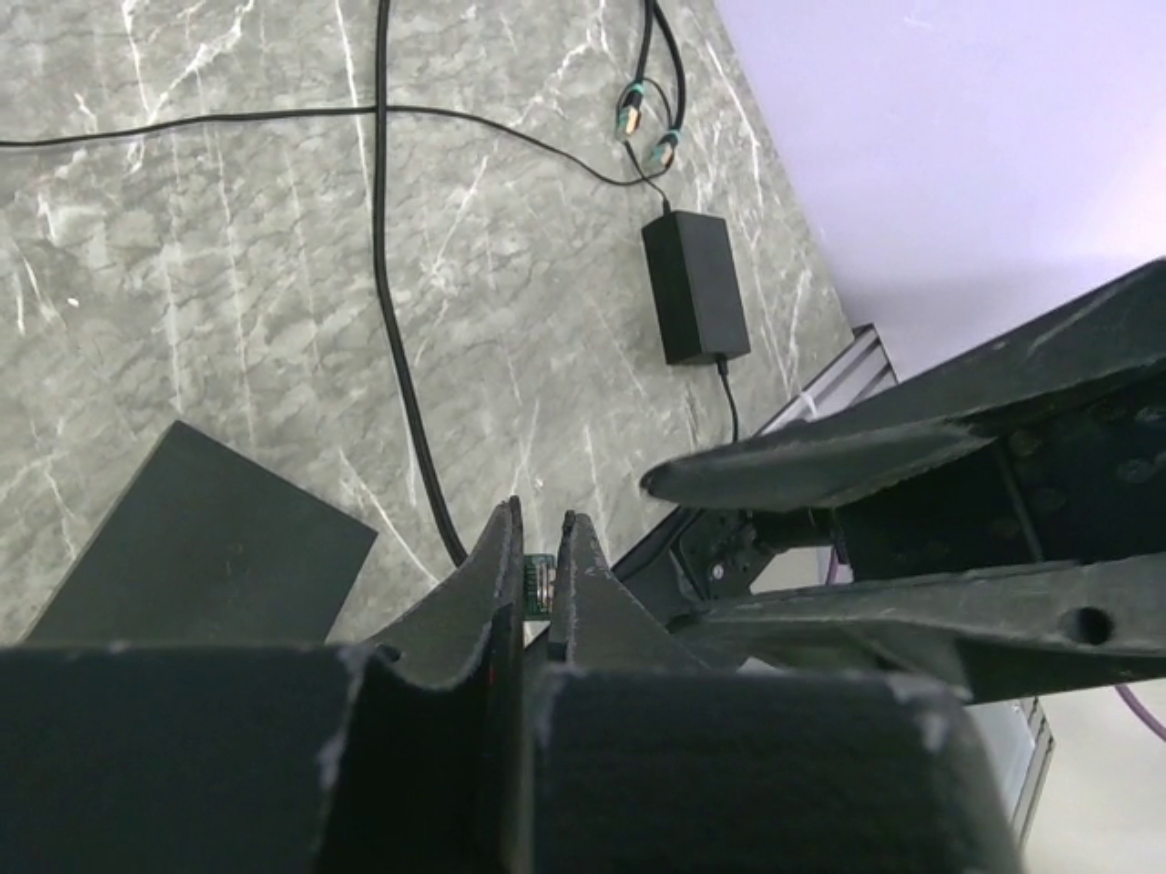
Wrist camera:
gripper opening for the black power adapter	6.3 centimeters
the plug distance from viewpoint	10.3 centimeters
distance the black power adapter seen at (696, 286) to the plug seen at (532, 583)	42.6 centimeters
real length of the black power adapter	10.7 centimeters
